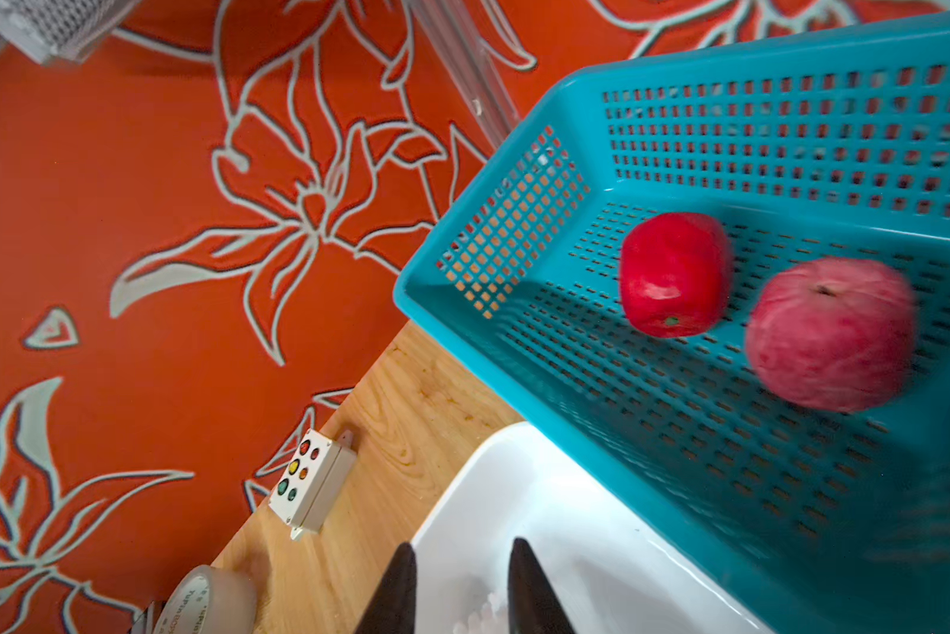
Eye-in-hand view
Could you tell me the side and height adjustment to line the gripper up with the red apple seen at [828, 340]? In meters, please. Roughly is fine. 0.17 right, then 0.00 up
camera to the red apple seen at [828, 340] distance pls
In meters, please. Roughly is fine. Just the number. 0.18
